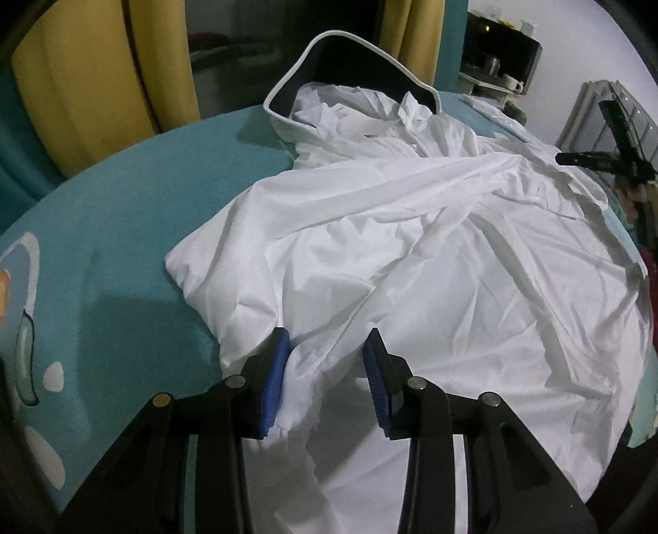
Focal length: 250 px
**Estimate the camera's range to the teal bedspread located at (135,230).
A: 15.5 cm B: 28.8 cm**
A

**Guess how far the spot at pixel (414,238) is from the lens.
A: 9.7 cm B: 16.4 cm C: 27.6 cm**
B

**Work out how far the teal bedspread located at (135,230) is from the spot at pixel (383,319).
A: 198.7 cm B: 90.8 cm C: 41.5 cm D: 19.0 cm**
D

**How far from the spot at pixel (286,397) is the spot at pixel (280,138)?
A: 14.2 cm B: 23.4 cm C: 8.6 cm**
B

**I need the actual distance from the spot at pixel (414,238) to the spot at pixel (286,287), not the on-screen one.
A: 1.9 cm B: 9.0 cm C: 4.1 cm**
B

**how far is it the spot at pixel (234,397) to the spot at pixel (427,79)
A: 93.3 cm B: 358.0 cm C: 182.8 cm**
A

**From this vantage point, how far off is the spot at pixel (286,287)?
A: 40.4 cm B: 13.6 cm C: 7.9 cm D: 23.4 cm**
B

